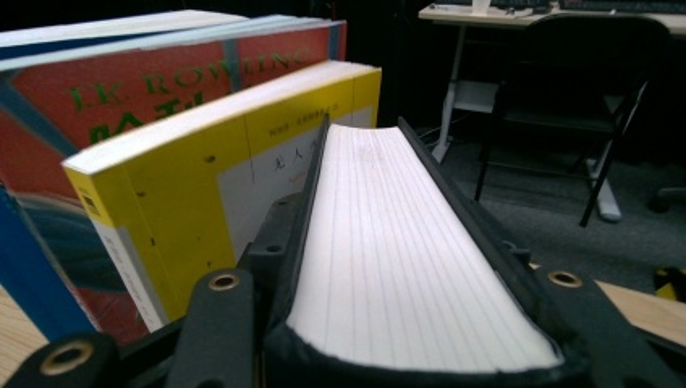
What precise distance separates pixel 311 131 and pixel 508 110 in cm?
138.7

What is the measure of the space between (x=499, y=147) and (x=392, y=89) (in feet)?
2.494

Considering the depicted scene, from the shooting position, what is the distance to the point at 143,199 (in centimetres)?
11.9

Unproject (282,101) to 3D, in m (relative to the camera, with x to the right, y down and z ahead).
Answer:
(-0.027, -0.042, 0.157)

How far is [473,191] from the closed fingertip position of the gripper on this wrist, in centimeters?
163.1

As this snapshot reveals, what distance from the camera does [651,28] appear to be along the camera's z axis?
1031 mm

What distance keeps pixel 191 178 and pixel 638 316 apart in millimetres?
398

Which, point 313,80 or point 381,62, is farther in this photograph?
point 381,62

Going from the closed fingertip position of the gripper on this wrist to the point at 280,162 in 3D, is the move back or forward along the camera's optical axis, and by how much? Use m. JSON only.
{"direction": "forward", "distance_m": 0.059}

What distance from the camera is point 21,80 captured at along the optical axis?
0.395 ft

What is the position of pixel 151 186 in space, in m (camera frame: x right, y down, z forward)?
(-0.065, -0.002, 0.120)

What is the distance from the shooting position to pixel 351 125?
0.680ft

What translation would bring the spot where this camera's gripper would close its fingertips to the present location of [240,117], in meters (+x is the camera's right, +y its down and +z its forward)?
(-0.050, -0.037, 0.029)

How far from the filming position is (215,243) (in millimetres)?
151

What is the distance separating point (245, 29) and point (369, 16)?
1.478 m

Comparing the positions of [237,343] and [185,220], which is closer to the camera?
[237,343]

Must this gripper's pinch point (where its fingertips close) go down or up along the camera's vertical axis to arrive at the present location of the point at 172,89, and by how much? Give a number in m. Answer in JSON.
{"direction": "up", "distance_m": 0.054}

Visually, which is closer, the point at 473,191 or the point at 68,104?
the point at 68,104

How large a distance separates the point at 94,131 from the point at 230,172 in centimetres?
5.7

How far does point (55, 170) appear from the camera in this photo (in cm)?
13.9

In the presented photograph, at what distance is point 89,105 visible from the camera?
0.138 meters

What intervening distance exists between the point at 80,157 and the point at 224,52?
0.277ft

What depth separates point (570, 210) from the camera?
1.518m

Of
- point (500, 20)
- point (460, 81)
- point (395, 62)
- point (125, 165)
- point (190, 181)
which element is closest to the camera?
point (125, 165)

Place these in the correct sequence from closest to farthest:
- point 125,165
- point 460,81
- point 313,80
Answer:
1. point 125,165
2. point 313,80
3. point 460,81

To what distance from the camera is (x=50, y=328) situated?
227mm

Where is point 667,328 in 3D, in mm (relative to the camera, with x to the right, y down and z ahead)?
(288, 120, 310)
